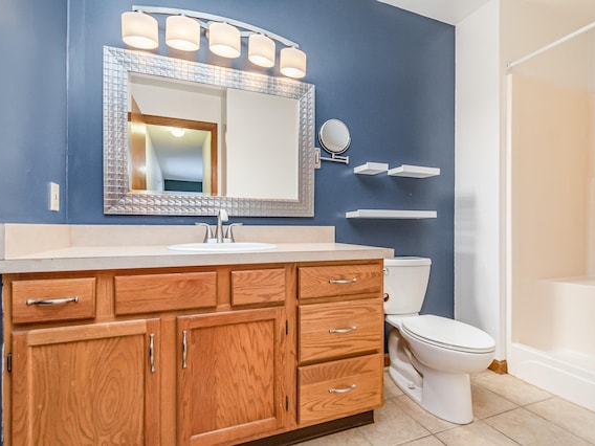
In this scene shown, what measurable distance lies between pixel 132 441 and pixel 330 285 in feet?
2.93

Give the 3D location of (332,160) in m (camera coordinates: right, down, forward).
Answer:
(0.21, -0.39, 1.95)

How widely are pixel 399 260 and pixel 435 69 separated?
1432 mm

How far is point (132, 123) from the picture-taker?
1.53 meters

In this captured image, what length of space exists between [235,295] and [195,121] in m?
0.98

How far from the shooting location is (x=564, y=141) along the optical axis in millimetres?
2294

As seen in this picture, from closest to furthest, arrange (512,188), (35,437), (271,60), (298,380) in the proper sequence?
(35,437) < (298,380) < (271,60) < (512,188)

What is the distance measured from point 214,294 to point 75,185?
91 cm

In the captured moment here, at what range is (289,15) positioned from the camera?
185 centimetres

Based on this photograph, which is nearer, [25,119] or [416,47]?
[25,119]

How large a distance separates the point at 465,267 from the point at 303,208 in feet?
4.22

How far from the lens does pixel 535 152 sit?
2158 mm

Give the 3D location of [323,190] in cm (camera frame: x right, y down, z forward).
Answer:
(15, -20, 194)

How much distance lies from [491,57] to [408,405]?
2208 millimetres

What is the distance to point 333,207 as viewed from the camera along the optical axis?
1967 mm

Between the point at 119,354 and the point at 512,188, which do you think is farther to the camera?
the point at 512,188

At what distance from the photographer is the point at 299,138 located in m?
1.86

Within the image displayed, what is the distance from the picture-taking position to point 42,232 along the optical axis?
44.7 inches

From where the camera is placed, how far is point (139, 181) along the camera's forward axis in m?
1.54

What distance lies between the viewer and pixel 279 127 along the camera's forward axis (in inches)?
71.6

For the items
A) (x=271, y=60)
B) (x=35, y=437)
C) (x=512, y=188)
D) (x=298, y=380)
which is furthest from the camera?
(x=512, y=188)

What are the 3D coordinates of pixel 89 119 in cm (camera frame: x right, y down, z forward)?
(-99, -49, 146)
